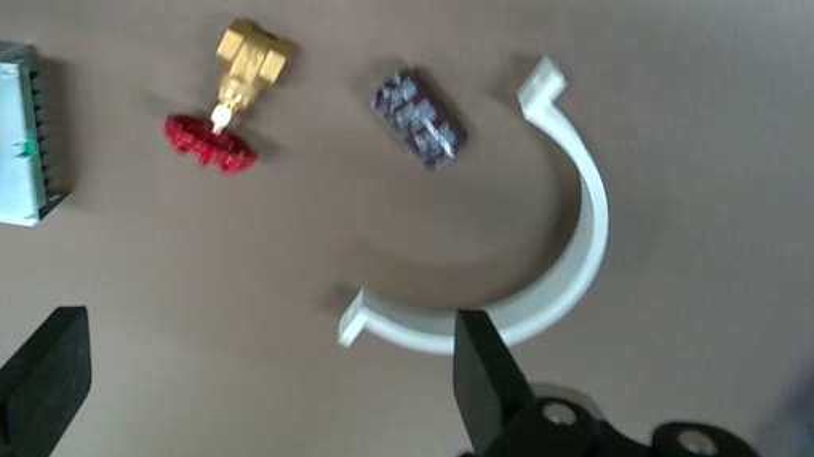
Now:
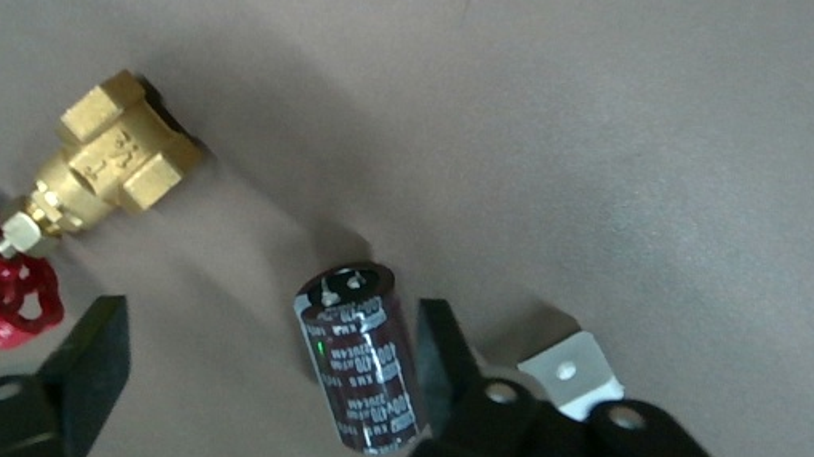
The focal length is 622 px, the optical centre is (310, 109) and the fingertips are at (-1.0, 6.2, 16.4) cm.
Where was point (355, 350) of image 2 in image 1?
[407, 113]
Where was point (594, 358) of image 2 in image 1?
[549, 68]
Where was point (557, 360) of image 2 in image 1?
[532, 78]
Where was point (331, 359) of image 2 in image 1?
[397, 123]
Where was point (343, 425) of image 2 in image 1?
[421, 159]
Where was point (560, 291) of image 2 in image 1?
[522, 41]
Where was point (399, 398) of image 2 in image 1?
[441, 127]
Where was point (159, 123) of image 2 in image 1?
[264, 39]
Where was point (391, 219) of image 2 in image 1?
[409, 41]
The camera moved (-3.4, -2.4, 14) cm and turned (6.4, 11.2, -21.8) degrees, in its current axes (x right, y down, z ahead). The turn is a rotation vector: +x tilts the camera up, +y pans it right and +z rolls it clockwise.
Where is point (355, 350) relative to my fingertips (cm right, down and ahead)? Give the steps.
Match in image 1: (407, 113)
Lens distortion: small
Corrected for the turn = (407, 113) rotated by (-6.4, -11.2, 21.8) degrees = (266, 194)
Disparity in y = 194 − 350 = -156 px
Pixels from centre = 194 − 109 = 85 px
Depth = (focal length × move down − pixels from centre × move ahead) / disparity = (622 × (-2.4) − 85 × 14) / (-156) = (-1492.8 − 1190) / (-156) = -2682.8 / (-156) = 17.2 cm
Right of the camera = (x − centre x) × depth / focal length = (355 − 310) × 17.2 / 622 = 1.2 cm
Down from the camera = (y − centre y) × depth / focal length = (350 − 109) × 17.2 / 622 = 6.7 cm
From the fingertips = (right, down, depth) − fingertips = (1.2, 6.7, 17.2) − (-1.0, 6.2, 16.4) = (2.2, 0.5, 0.8) cm
Would closing now pinch that exact spot? maybe
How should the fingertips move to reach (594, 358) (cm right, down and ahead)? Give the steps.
Match in image 1: (549, 68)
Lens distortion: small
Corrected for the turn = (549, 68) rotated by (-6.4, -11.2, 21.8) degrees = (407, 202)
Disparity in x = 407 − 594 = -187 px
Pixels from centre = 407 − 310 = 97 px
Depth = (focal length × move right − pixels from centre × move ahead) / disparity = (622 × (-3.4) − 97 × 14) / (-187) = (-2114.8 − 1358) / (-187) = -3472.8 / (-187) = 18.6 cm
Right of the camera ≈ 8.6 cm
Down from the camera ≈ 7.6 cm
From the fingertips = (right, down, depth) − fingertips = (8.6, 7.6, 18.6) − (-1.0, 6.2, 16.4) = (9.6, 1.4, 2.2) cm
Would closing now pinch that exact spot? no
